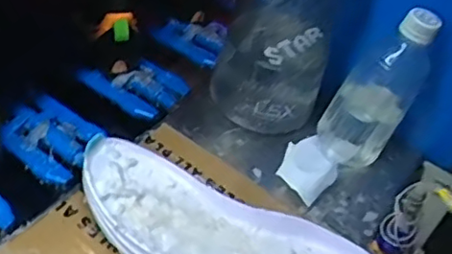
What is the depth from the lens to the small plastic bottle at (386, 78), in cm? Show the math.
Edges: (431, 11), (333, 162)
Actual size parallel to the image plane ≈ 18.3 cm
Size in pixels = sqrt((431 - 333)^2 + (162 - 11)^2) = 180 px
Focal length ≈ 600 px
Distance = focal length * actual size / size in pixels = 600 * 18.3 / 180 = 61.0 cm
